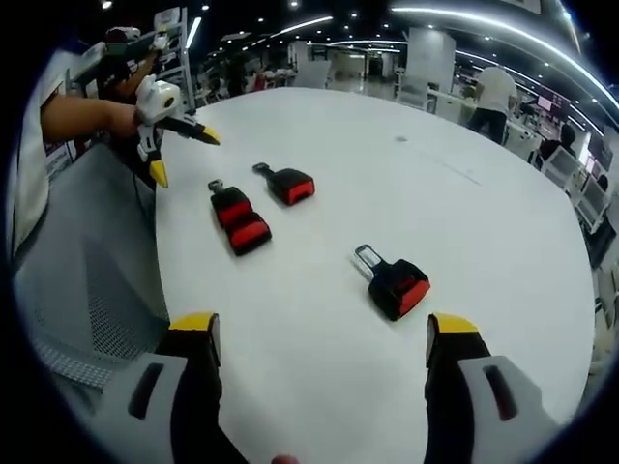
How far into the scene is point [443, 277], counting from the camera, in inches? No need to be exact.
Point [443, 277] sits about 8 in away.
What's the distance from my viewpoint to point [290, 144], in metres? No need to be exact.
It's about 0.49 m away.
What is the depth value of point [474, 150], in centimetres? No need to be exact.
Close to 58 cm.
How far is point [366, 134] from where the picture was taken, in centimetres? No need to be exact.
56 cm.
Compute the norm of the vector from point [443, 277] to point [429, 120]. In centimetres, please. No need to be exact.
They're about 87 cm apart.
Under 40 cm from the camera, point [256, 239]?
Yes
